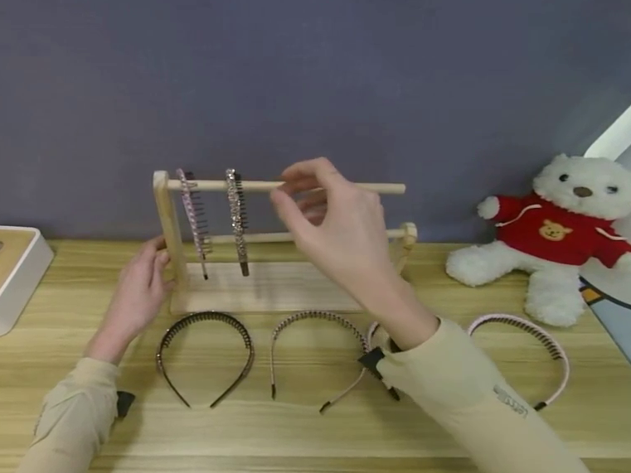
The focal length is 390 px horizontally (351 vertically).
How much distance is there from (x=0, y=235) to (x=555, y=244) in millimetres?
830

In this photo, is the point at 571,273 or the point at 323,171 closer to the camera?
the point at 323,171

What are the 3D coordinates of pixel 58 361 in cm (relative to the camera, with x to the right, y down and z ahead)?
(-33.5, 18.2, 46.0)

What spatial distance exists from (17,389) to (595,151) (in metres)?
0.884

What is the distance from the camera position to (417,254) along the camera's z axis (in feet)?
2.244

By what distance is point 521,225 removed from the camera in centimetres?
64.5

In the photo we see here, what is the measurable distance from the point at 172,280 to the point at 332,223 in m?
0.295

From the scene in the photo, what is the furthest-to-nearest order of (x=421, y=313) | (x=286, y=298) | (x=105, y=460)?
(x=286, y=298) > (x=105, y=460) > (x=421, y=313)

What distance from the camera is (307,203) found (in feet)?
1.255

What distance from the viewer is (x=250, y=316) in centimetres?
53.9

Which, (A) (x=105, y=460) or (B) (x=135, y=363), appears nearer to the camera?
(A) (x=105, y=460)

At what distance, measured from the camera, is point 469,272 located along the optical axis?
2.066 ft

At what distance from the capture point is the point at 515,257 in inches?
25.47

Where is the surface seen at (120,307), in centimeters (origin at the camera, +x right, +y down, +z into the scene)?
(-21.3, 8.7, 39.6)

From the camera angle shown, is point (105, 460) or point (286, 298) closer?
point (105, 460)

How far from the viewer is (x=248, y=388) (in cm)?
46.7

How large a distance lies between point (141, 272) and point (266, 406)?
0.763 feet

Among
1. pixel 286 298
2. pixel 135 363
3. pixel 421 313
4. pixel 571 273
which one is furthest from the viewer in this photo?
pixel 571 273

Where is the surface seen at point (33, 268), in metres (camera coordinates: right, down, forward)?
(-0.442, 0.055, 0.552)

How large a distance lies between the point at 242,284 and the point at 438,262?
1.072ft

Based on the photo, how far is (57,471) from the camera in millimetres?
312

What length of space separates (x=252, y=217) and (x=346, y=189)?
8.13 inches

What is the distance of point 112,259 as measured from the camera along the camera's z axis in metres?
0.610
